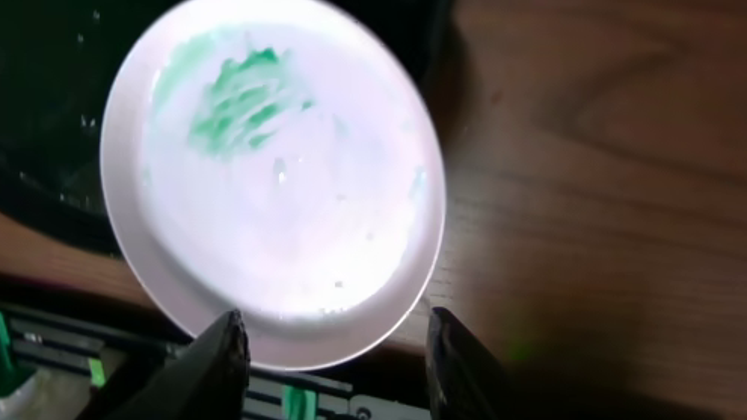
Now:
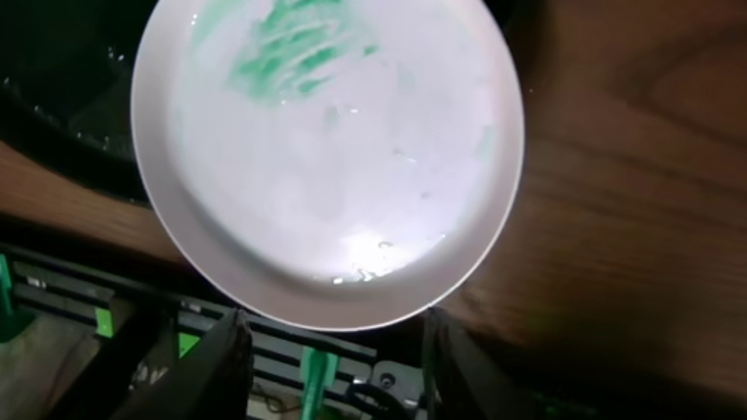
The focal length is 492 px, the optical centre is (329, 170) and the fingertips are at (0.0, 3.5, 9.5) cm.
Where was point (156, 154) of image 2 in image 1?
[127, 210]
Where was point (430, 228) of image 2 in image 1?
[377, 265]
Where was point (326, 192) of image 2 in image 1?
[281, 238]
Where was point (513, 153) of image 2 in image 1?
[438, 192]
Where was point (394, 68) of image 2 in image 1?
[330, 120]
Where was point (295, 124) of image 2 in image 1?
[248, 176]
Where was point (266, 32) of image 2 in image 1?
[217, 93]
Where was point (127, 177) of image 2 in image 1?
[105, 232]
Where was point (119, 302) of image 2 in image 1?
[110, 352]
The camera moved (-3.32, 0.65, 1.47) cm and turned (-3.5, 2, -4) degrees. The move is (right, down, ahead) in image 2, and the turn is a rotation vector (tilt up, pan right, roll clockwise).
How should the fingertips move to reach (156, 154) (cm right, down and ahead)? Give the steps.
Same point in image 1: (127, 210)
Lens distortion: small
Without the rotation = (127, 210) rotated by (3.5, -2, 4) degrees = (106, 165)
Shift in x = 106 - 156 = -50 px
Pixels from centre = 106 - 329 = -223 px
Depth = (focal length · move right - pixels from centre · move ahead) / shift = (492 · (-3.32) - (-223) · 1.47) / (-50) = (-1633.44 - (-327.81)) / (-50) = -1305.63 / (-50) = 26.1 cm
Right of the camera = (x - centre x) · depth / focal length = (156 - 329) · 26.1 / 492 = -9.2 cm
Down from the camera = (y - centre y) · depth / focal length = (154 - 170) · 26.1 / 492 = -0.8 cm
Offset = (right, down, depth) - fingertips = (-9.2, -0.8, 26.1) - (0.0, 3.5, 9.5) = (-9.2, -4.3, 16.6) cm
Between the fingers? no
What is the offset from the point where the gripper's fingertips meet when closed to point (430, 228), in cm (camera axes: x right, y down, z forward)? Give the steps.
Same point in image 1: (377, 265)
Lens distortion: small
Without the rotation = (377, 265) rotated by (3.5, -2, 4) degrees = (354, 236)
Shift in x = 354 - 430 = -76 px
Pixels from centre = 354 - 329 = 25 px
Depth = (focal length · move right - pixels from centre · move ahead) / shift = (492 · (-3.32) - 25 · 1.47) / (-76) = (-1633.44 - 36.75) / (-76) = -1670.19 / (-76) = 22.0 cm
Right of the camera = (x - centre x) · depth / focal length = (430 - 329) · 22.0 / 492 = 4.5 cm
Down from the camera = (y - centre y) · depth / focal length = (228 - 170) · 22.0 / 492 = 2.6 cm
Offset = (right, down, depth) - fingertips = (4.5, 2.6, 22.0) - (0.0, 3.5, 9.5) = (4.5, -0.9, 12.5) cm
Between the fingers? no
